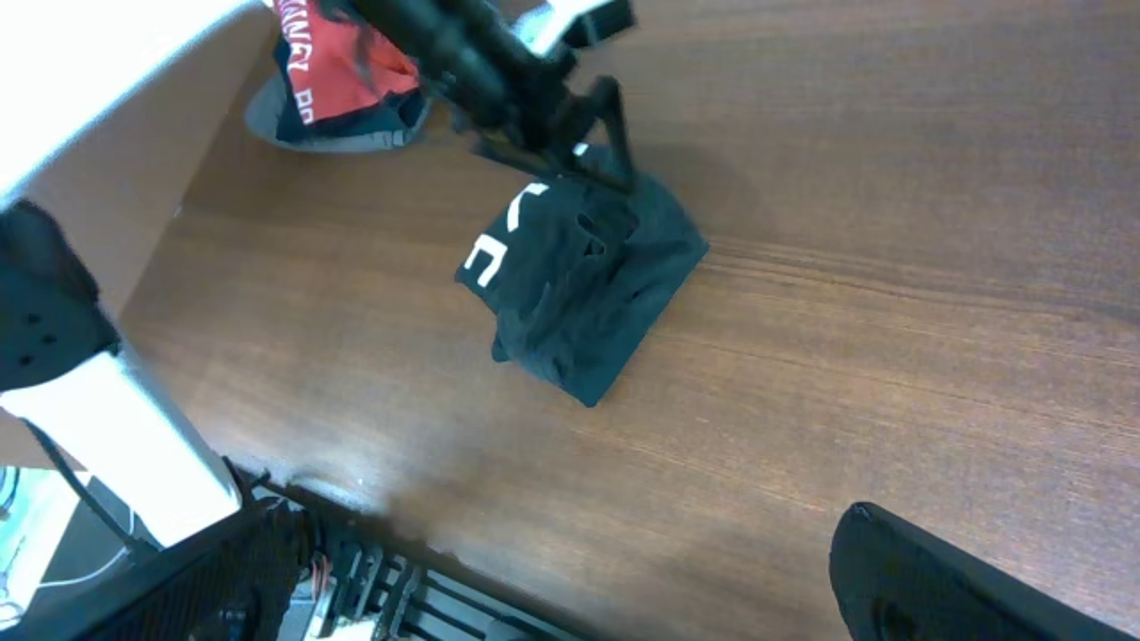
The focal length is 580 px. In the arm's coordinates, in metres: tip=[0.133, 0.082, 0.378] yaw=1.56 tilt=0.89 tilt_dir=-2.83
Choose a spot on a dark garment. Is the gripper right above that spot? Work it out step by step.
Dark garment: at (583, 285)
Where the gripper would land: (762, 556)
Gap right in the picture: about -0.119 m
Gap up in the picture: about 0.221 m
Picture right, in the arm's axes = (cos(yaw), sin(yaw)) = (cos(1.56), sin(1.56)) = (0.011, 1.000)
Picture up, in the arm's axes = (-sin(yaw), cos(yaw)) = (-1.000, 0.011)
Move = gap right * picture right + gap up * picture up = -0.119 * (0.011, 1.000) + 0.221 * (-1.000, 0.011) = (-0.222, -0.117) m
Goal = tip + move = (0.133, 0.082) + (-0.222, -0.117) = (-0.089, -0.035) m
Length of the move = sqrt((-0.222)^2 + (-0.117)^2) = 0.251 m
Lined up (within 0.02 m)? 0.251 >= 0.02, so no
